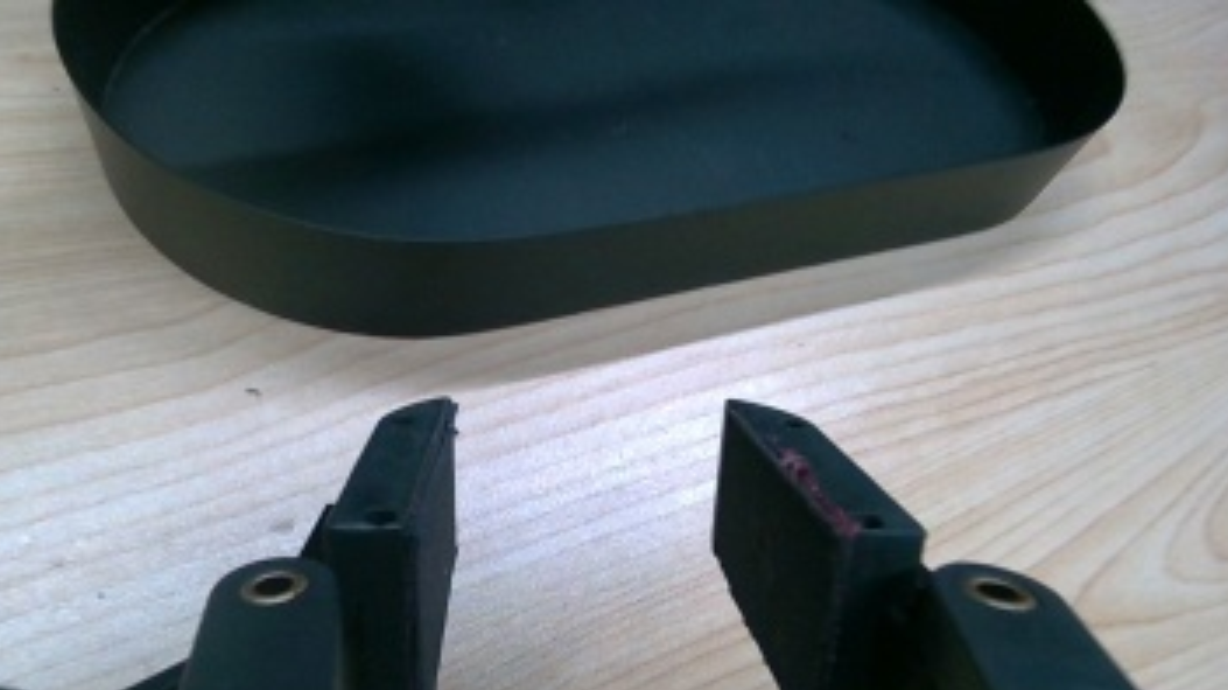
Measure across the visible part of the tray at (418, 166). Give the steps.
True size ≈ 23.6 cm
Edge pixels: (106, 168), (1058, 168)
Apparent size = 1058 - 106 = 952 px
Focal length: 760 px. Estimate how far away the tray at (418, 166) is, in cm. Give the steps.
Depth = focal length * true size / apparent size = 760 * 23.6 / 952 = 18.8 cm
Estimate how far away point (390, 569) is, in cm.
7.3
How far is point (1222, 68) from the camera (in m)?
0.297
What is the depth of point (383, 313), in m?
0.159
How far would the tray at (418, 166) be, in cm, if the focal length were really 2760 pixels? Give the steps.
Depth = focal length * true size / apparent size = 2760 * 23.6 / 952 = 68.4 cm
